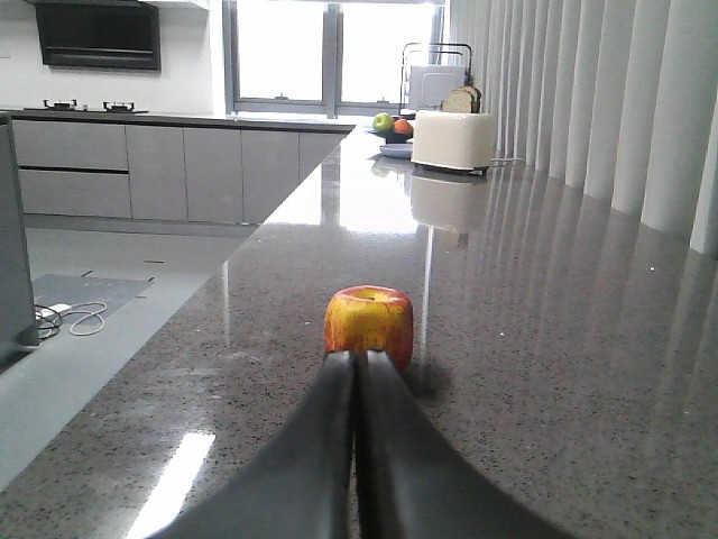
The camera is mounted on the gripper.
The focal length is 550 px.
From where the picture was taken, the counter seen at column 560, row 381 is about 16.5 inches away.
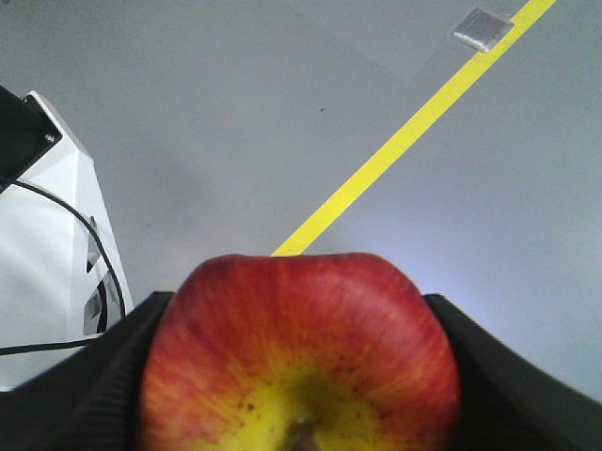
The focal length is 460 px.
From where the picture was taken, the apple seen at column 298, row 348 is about 3.6 inches away.
